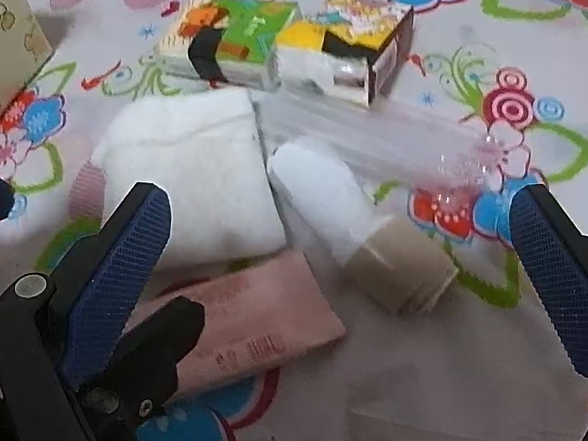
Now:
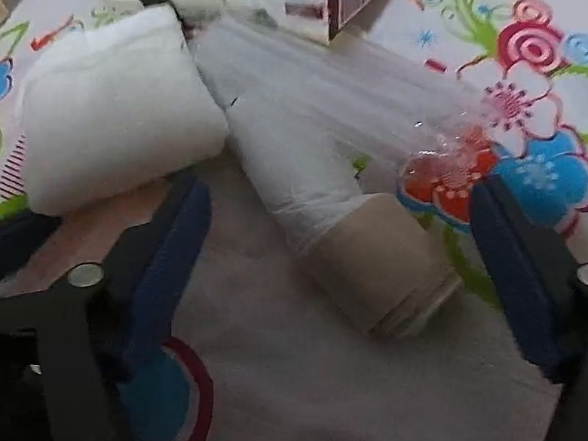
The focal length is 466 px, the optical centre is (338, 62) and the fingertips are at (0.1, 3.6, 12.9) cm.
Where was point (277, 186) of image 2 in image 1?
[324, 209]
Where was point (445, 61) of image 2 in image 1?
[442, 117]
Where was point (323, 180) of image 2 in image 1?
[356, 206]
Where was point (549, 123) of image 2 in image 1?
[521, 166]
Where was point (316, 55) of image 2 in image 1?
[353, 114]
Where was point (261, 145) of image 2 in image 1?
[305, 181]
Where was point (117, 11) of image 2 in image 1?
[167, 64]
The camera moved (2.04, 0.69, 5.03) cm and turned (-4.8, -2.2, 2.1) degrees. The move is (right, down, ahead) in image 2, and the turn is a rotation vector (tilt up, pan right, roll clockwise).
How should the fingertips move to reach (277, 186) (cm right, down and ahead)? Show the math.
Same point in image 1: (324, 209)
Lens distortion: small
With the camera's turn undone = (324, 209) rotated by (4.8, 2.2, -2.1) degrees = (347, 167)
Shift in x = 347 − 277 = 70 px
Pixels from centre = 347 − 338 = 9 px
Depth = (focal length × move right − pixels from centre × move ahead) / shift = (466 × 2.04 − 9 × 5.03) / 70 = (950.64 − 45.27) / 70 = 905.37 / 70 = 12.9 cm
Right of the camera = (x − centre x) × depth / focal length = (277 − 338) × 12.9 / 466 = -1.7 cm
Down from the camera = (y − centre y) × depth / focal length = (186 − 62) × 12.9 / 466 = 3.4 cm
Offset = (right, down, depth) − fingertips = (-1.7, 3.4, 12.9) − (0.1, 3.6, 12.9) = (-1.8, -0.2, 0.0) cm
Would closing now pinch that exact spot? yes
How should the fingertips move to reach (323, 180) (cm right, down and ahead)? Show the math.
Same point in image 1: (356, 206)
Lens distortion: small
With the camera's turn undone = (356, 206) rotated by (4.8, 2.2, -2.1) degrees = (378, 163)
Shift in x = 378 − 323 = 55 px
Pixels from centre = 378 − 338 = 40 px
Depth = (focal length × move right − pixels from centre × move ahead) / shift = (466 × 2.04 − 40 × 5.03) / 55 = (950.64 − 201.2) / 55 = 749.44 / 55 = 13.6 cm
Right of the camera = (x − centre x) × depth / focal length = (323 − 338) × 13.6 / 466 = -0.4 cm
Down from the camera = (y − centre y) × depth / focal length = (180 − 62) × 13.6 / 466 = 3.4 cm
Offset = (right, down, depth) − fingertips = (-0.4, 3.4, 13.6) − (0.1, 3.6, 12.9) = (-0.5, -0.2, 0.7) cm
Would closing now pinch that exact spot? maybe
